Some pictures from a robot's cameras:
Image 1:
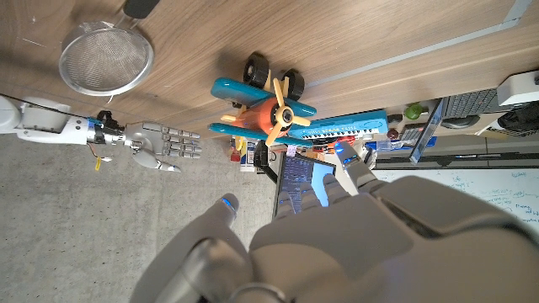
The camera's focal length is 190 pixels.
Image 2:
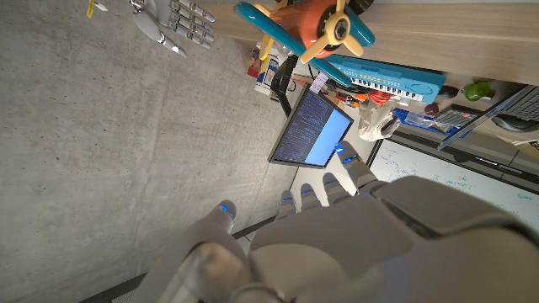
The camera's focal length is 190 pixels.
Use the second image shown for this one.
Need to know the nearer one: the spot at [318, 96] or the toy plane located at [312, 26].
the toy plane located at [312, 26]
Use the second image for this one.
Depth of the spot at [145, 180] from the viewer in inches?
~43 inches
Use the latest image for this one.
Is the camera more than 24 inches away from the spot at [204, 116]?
yes
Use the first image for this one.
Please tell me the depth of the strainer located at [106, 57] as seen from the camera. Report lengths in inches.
~13 inches
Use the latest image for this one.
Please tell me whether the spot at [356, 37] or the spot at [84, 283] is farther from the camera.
the spot at [84, 283]
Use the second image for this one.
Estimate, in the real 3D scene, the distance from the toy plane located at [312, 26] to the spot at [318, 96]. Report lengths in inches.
~25 inches
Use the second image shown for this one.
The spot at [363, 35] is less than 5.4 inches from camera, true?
no
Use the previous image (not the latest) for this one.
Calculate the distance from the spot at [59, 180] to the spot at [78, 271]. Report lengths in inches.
~14 inches
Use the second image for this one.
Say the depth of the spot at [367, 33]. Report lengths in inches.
~13 inches
